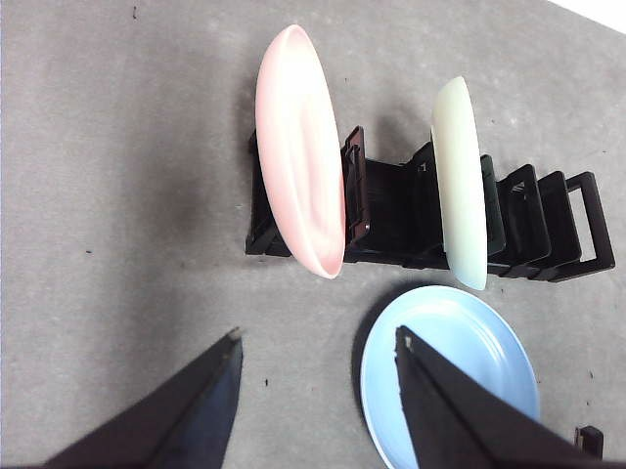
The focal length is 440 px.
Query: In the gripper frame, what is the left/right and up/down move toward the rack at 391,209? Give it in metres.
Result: right: 0.075m and down: 0.069m
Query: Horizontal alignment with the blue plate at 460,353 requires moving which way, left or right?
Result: right
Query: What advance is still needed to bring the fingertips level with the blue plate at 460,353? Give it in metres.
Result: about 0.280m
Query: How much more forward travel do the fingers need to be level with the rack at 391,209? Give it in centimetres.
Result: about 34.7cm
